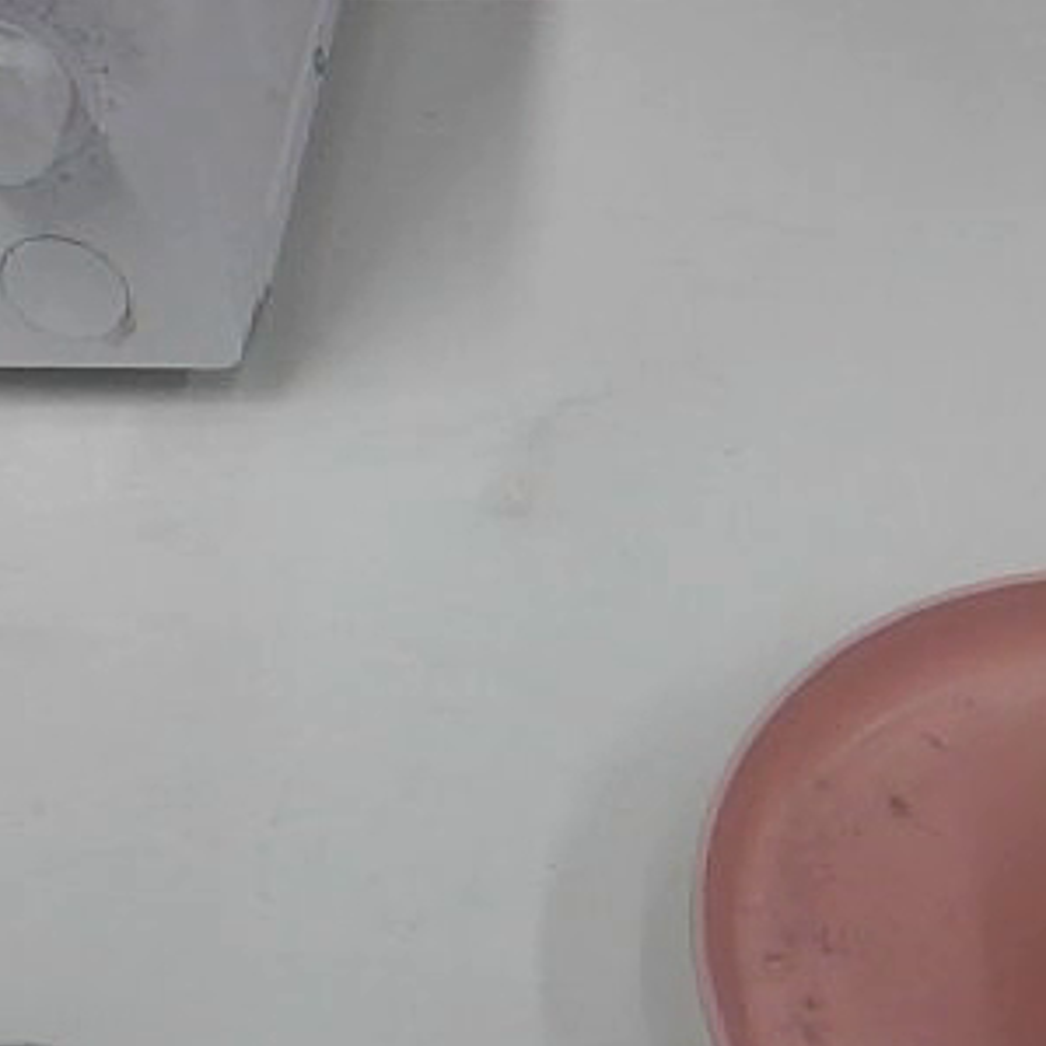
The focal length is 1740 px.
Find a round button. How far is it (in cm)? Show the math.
Position in the image: (61, 288)
Endpoints: (1, 286), (127, 286)
Apparent span = 127 - 1 = 126 px
Actual span ≈ 3.6 cm
Distance = focal length · actual span / apparent span = 1740 · 3.6 / 126 = 49.7 cm
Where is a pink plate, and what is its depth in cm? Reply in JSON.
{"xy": [911, 806], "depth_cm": 41.8}
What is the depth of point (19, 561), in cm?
49.3
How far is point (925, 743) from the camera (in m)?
0.428
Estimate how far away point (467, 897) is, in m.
0.415
